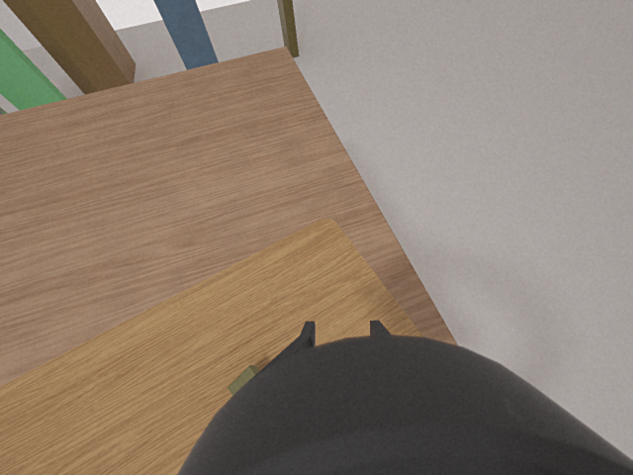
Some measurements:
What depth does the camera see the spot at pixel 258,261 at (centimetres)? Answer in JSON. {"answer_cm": 33.2}
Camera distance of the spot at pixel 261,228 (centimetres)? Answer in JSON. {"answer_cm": 35.9}
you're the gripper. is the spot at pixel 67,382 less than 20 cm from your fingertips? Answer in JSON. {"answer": false}
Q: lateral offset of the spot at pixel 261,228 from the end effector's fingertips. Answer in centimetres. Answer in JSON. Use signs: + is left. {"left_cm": 9.8}
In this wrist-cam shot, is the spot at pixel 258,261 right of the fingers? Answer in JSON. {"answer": false}
